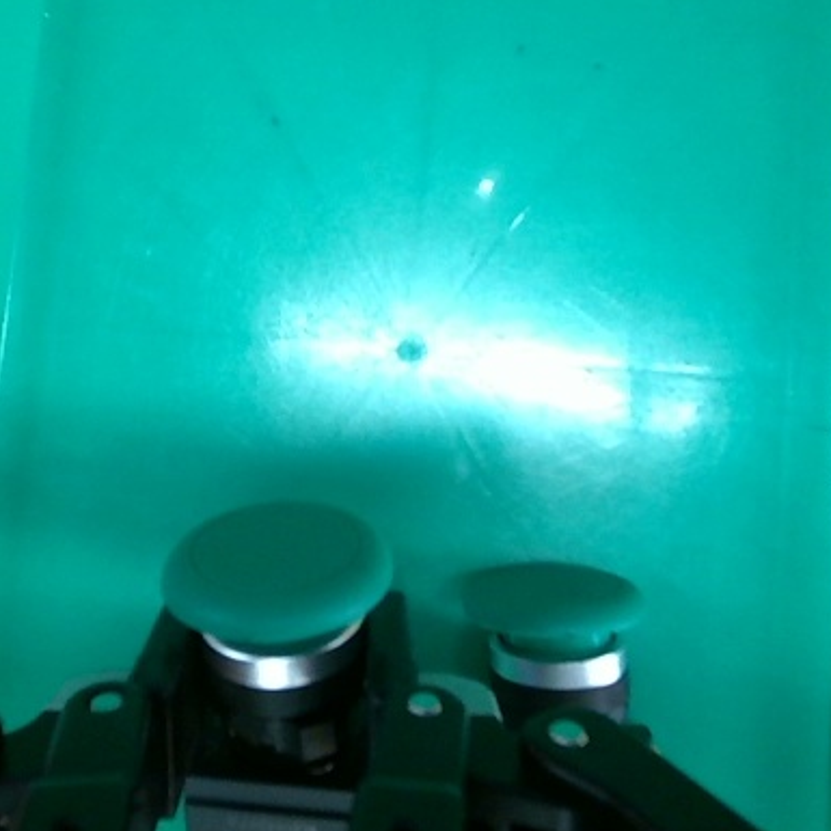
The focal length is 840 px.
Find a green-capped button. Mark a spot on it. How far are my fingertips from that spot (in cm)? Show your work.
Where the fingertips would meet: pixel (291, 644), depth: about 16.4 cm
Green-capped button: pixel (277, 575), depth: about 14.6 cm
Ahead = object depth - fingertip depth = 14.6 - 16.4 = -1.8 cm
Right of the fingertips: about -0.1 cm
Down from the fingertips: about -1.9 cm
Total distance = sqrt(ahead^2 + right^2 + down^2) = sqrt((-1.8)^2 + (-0.1)^2 + (-1.9)^2) = 2.6 cm
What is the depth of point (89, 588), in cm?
21.0
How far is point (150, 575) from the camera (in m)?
0.209
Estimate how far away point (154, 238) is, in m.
0.216
